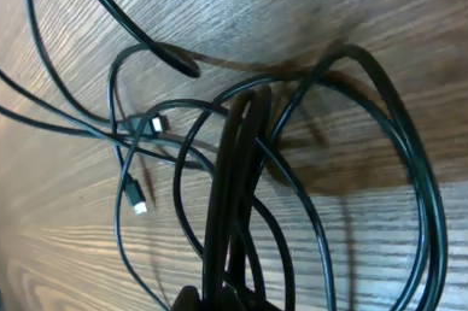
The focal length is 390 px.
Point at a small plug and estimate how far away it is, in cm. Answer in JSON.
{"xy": [136, 200], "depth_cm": 26.1}
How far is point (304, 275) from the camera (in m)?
0.18
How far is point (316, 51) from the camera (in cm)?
13.6
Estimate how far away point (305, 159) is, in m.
0.16
